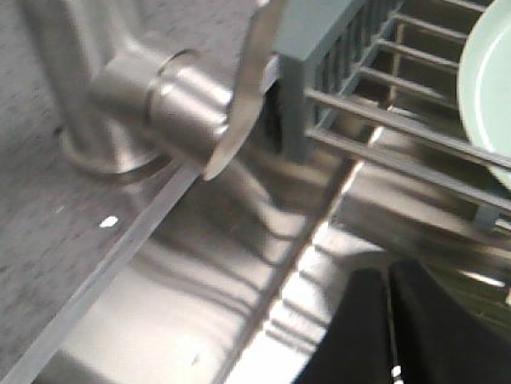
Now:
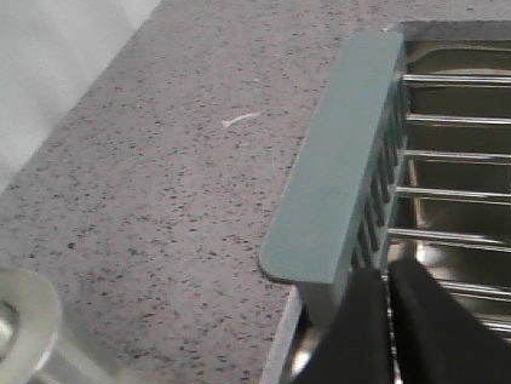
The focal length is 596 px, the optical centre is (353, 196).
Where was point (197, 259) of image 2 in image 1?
[209, 22]
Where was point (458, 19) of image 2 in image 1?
out of view
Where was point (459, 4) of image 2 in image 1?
out of view
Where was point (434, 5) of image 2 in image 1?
out of view
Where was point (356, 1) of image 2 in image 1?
out of view
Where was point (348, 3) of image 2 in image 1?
out of view
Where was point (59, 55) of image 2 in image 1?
out of view
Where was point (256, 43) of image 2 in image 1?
out of view
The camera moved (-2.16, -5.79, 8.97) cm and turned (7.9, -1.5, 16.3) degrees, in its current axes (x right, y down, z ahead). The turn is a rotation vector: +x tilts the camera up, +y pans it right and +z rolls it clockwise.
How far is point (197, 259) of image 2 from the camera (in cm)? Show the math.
Match in image 1: (209, 22)
Lens distortion: small
Corrected for the turn = (209, 22) rotated by (-7.9, 1.5, -16.3) degrees = (198, 151)
Disparity in y = 151 - 259 = -108 px
Pixels from centre = 151 - 196 = -45 px
Depth = (focal length * move down - pixels from centre * move ahead) / disparity = (596 * (-5.79) - (-45) * 8.97) / (-108) = (-3450.84 - (-403.65)) / (-108) = -3047.19 / (-108) = 28.2 cm
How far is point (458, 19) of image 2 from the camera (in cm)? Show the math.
Match in image 1: out of view, so can't triangulate
Estimated depth ≈ 42.0 cm
